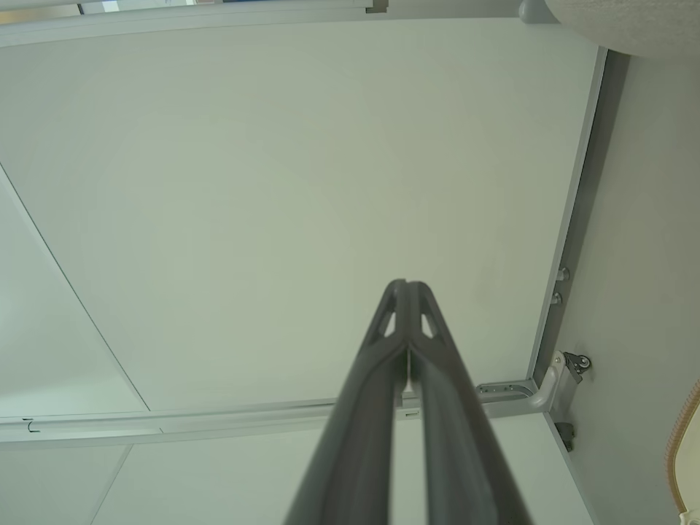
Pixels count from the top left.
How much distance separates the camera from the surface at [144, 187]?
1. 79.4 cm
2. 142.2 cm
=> 1
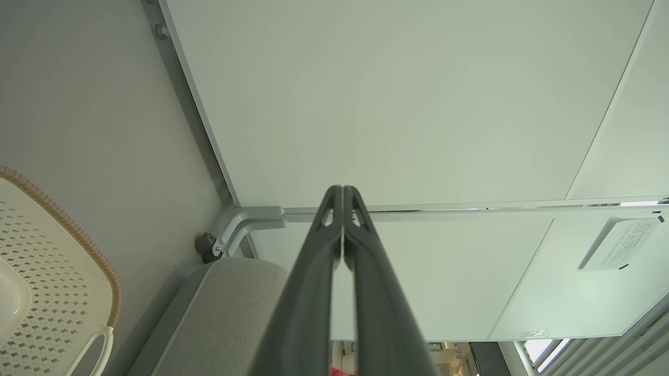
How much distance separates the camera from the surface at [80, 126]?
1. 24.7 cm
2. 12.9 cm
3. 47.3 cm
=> 3
